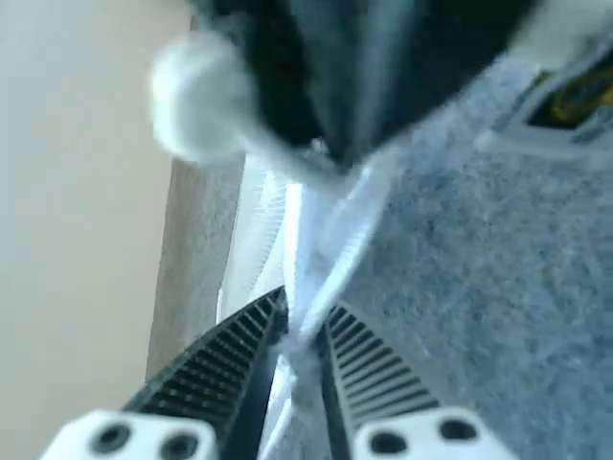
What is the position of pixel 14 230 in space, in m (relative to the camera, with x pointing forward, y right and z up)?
(0.417, -0.280, -0.002)

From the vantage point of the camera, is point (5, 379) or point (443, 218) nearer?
point (443, 218)

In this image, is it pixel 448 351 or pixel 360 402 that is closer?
pixel 360 402

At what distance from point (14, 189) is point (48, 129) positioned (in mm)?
67

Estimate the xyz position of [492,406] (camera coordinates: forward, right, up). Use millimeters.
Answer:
(154, 66, -63)

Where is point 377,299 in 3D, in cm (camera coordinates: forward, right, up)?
(20.8, 3.4, -3.4)

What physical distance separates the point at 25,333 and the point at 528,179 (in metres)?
0.46

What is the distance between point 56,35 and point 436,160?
0.43m

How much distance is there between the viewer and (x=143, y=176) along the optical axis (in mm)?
487

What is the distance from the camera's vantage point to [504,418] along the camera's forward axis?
15.0 cm

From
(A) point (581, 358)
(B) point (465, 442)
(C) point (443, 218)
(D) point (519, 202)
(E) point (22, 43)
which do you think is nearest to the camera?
(B) point (465, 442)

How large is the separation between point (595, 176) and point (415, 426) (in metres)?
0.11

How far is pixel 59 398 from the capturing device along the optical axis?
1.426ft

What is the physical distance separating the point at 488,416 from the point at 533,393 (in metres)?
0.02

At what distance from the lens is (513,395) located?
149mm

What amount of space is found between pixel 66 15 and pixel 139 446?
50.7cm

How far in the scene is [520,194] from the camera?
0.515 feet

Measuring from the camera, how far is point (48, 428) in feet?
1.40

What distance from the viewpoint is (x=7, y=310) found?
41.2 cm

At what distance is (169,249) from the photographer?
1.562 ft

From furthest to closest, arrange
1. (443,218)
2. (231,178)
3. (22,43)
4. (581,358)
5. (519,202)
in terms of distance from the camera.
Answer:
(22,43) > (231,178) > (443,218) > (519,202) > (581,358)

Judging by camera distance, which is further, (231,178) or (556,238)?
(231,178)

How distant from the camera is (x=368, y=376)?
0.09m
